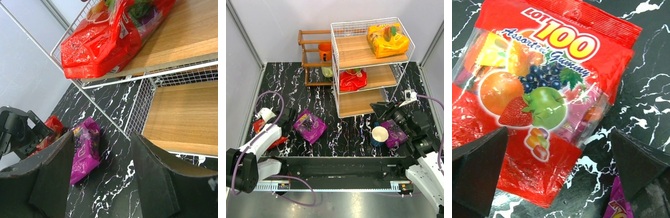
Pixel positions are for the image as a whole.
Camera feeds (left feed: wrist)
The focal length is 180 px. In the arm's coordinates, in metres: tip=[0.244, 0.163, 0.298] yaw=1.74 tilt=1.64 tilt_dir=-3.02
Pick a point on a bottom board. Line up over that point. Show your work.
Bottom board: pixel (192, 113)
Where the gripper would land: (192, 212)
Error right in the picture ≈ 0.073 m
Error up in the picture ≈ 0.195 m
Picture right, in the arm's axes = (cos(yaw), sin(yaw)) = (cos(1.74), sin(1.74)) = (-0.168, 0.986)
Picture up, in the arm's axes = (-sin(yaw), cos(yaw)) = (-0.986, -0.168)
Move = error right × picture right + error up × picture up = 0.073 × (-0.168, 0.986) + 0.195 × (-0.986, -0.168) = (-0.205, 0.039) m
Target = tip + move = (0.244, 0.163) + (-0.205, 0.039) = (0.039, 0.202) m
Length of the move = √((-0.205)² + 0.039²) = 0.209 m
Already lined up (within 0.02 m)? 0.209 ≥ 0.02, so no
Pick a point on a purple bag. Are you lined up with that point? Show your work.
Purple bag: pixel (85, 150)
Where the gripper would land: (192, 212)
Error right in the picture ≈ -0.203 m
Error up in the picture ≈ 0.173 m
Picture right, in the arm's axes = (cos(yaw), sin(yaw)) = (cos(1.74), sin(1.74)) = (-0.168, 0.986)
Picture up, in the arm's axes = (-sin(yaw), cos(yaw)) = (-0.986, -0.168)
Move = error right × picture right + error up × picture up = -0.203 × (-0.168, 0.986) + 0.173 × (-0.986, -0.168) = (-0.136, -0.229) m
Target = tip + move = (0.244, 0.163) + (-0.136, -0.229) = (0.108, -0.066) m
Length of the move = √((-0.136)² + (-0.229)²) = 0.266 m
Lined up (within 0.02 m)? 0.266 ≥ 0.02, so no
